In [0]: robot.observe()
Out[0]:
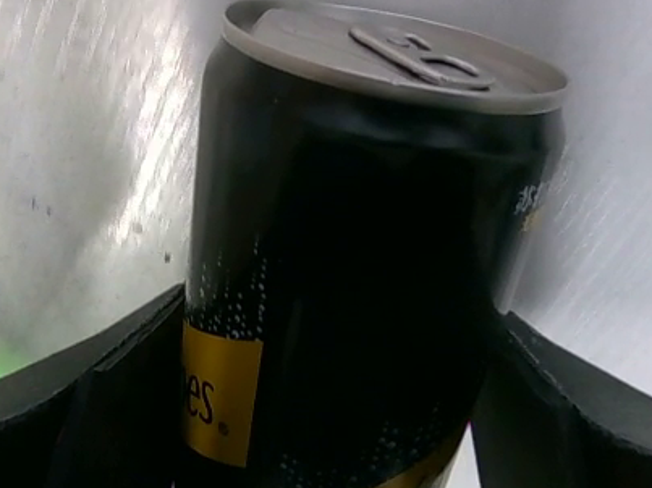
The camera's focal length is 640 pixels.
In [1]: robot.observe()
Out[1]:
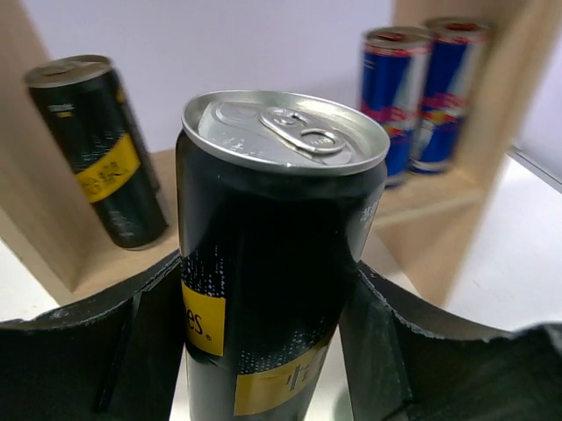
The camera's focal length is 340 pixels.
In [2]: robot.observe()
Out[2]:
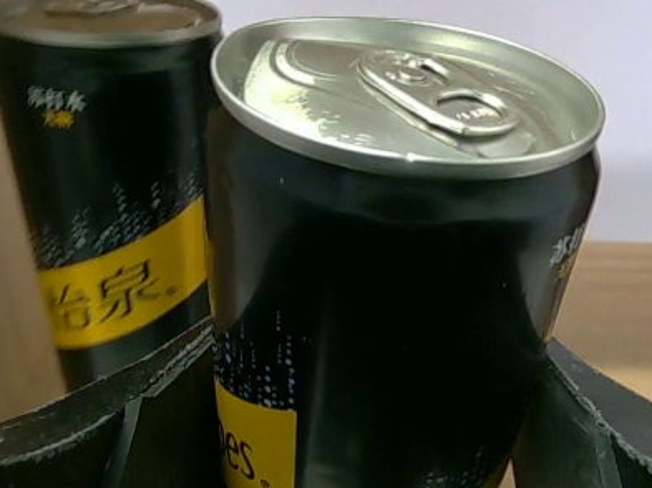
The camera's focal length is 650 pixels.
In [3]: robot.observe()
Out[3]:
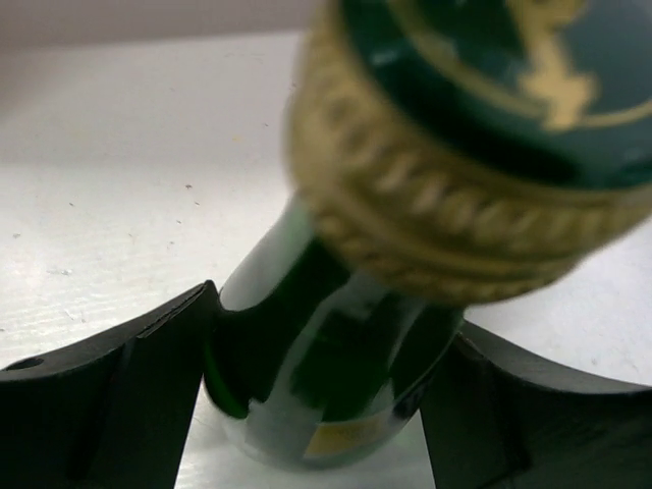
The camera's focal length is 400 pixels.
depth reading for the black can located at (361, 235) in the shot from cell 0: 9 cm.
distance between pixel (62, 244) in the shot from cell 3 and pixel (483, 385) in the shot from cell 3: 21 cm.
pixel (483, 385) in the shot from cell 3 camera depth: 8 cm.
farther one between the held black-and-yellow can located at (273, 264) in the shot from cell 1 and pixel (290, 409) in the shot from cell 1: Pixel (290, 409) in the shot from cell 1.
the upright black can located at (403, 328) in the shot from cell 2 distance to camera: 8 cm.
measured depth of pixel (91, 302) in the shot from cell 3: 19 cm.
